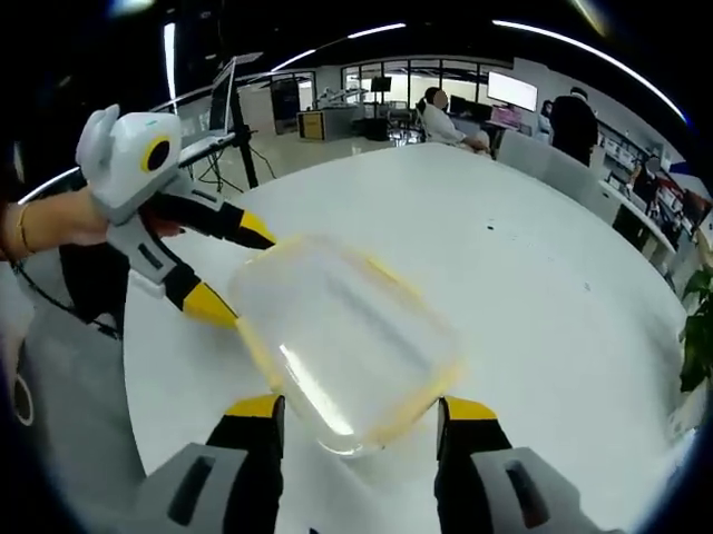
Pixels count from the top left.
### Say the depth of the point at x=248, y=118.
4.090 meters.

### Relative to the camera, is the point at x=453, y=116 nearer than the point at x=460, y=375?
No.

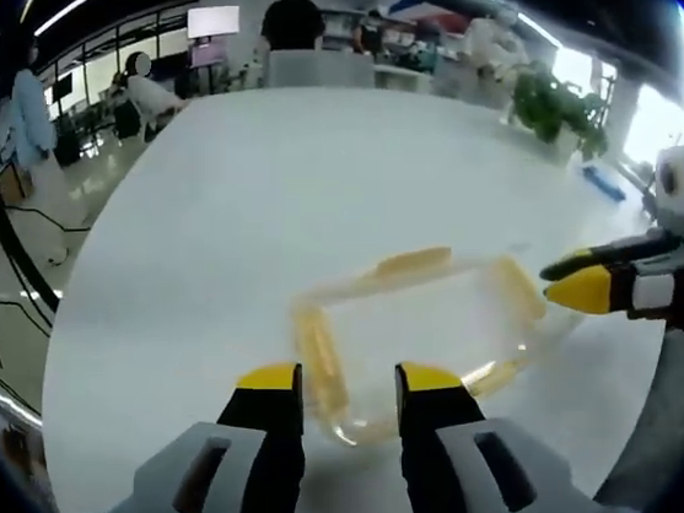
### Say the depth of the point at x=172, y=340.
0.144 meters.

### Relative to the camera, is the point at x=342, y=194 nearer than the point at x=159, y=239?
No.

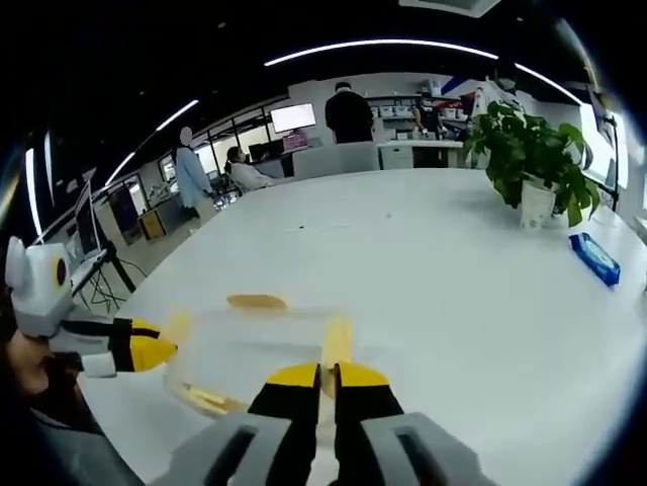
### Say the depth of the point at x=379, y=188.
0.699 meters.

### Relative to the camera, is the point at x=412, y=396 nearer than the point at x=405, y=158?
Yes.

